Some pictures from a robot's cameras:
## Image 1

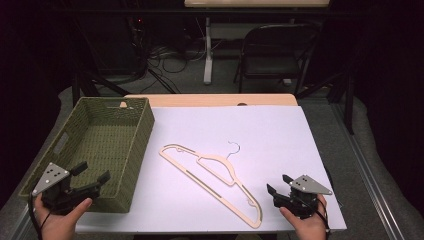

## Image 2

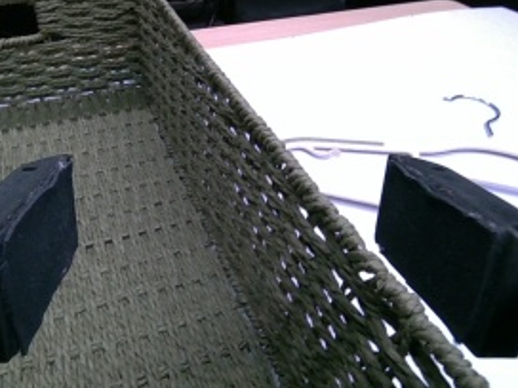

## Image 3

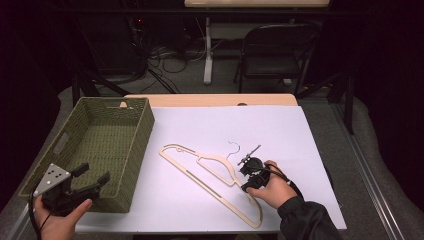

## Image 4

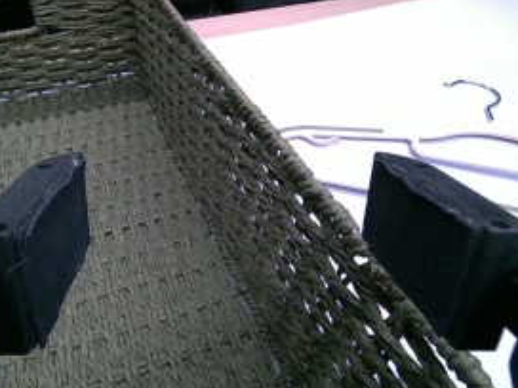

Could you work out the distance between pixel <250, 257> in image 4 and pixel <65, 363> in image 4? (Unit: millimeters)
114

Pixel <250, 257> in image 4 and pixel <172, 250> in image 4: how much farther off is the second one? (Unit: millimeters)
36

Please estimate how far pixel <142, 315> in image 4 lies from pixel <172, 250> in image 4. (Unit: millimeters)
48

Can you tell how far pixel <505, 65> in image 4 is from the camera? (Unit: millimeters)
526

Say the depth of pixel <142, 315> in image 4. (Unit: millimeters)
235

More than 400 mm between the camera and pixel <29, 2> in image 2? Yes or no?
no

